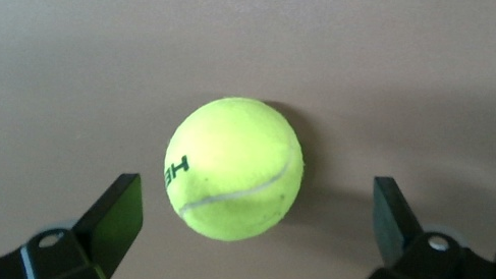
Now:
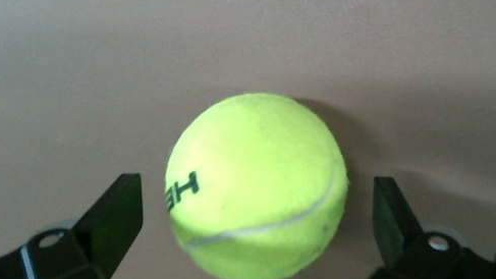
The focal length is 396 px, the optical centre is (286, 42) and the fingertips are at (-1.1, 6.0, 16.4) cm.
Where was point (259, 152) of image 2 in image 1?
[232, 140]
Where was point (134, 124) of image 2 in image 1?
[136, 124]
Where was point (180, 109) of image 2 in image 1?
[176, 111]
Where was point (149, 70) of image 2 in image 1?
[148, 77]
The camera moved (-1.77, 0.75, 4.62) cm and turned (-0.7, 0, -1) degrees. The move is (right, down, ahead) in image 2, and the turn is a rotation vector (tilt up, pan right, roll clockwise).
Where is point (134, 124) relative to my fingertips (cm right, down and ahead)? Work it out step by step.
Match in image 1: (136, 124)
Lens distortion: small
Corrected for the turn = (136, 124) rotated by (0.7, 0, 1) degrees = (135, 116)
Parallax in y = 116 - 124 = -8 px, too small to triangulate
Depth ≈ 19.7 cm
Right of the camera = (x - centre x) * depth / focal length = (134 - 286) * 19.7 / 396 = -7.6 cm
Down from the camera = (y - centre y) * depth / focal length = (124 - 42) * 19.7 / 396 = 4.1 cm
From the fingertips = (right, down, depth) - fingertips = (-7.6, 4.1, 19.7) - (-1.1, 6.0, 16.4) = (-6.5, -1.9, 3.3) cm
Would closing now pinch that exact spot? no
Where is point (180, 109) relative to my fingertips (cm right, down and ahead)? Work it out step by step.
Match in image 1: (176, 111)
Lens distortion: small
Corrected for the turn = (176, 111) rotated by (0.7, 0, 1) degrees = (175, 104)
Parallax in x = 175 - 180 = -5 px, too small to triangulate
Depth ≈ 19.1 cm
Right of the camera = (x - centre x) * depth / focal length = (180 - 286) * 19.1 / 396 = -5.1 cm
Down from the camera = (y - centre y) * depth / focal length = (109 - 42) * 19.1 / 396 = 3.2 cm
From the fingertips = (right, down, depth) - fingertips = (-5.1, 3.2, 19.1) - (-1.1, 6.0, 16.4) = (-4.0, -2.8, 2.7) cm
Would closing now pinch that exact spot? no
